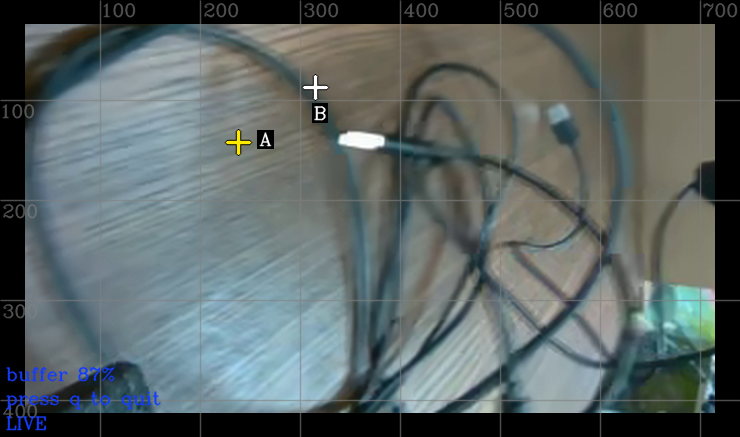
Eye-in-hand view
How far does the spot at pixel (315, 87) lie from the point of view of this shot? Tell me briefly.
Depth: 23.6 cm.
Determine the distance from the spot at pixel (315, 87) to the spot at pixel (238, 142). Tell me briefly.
The distance is about 4.0 cm.
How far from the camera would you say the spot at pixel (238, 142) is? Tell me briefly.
20.9 cm or so.
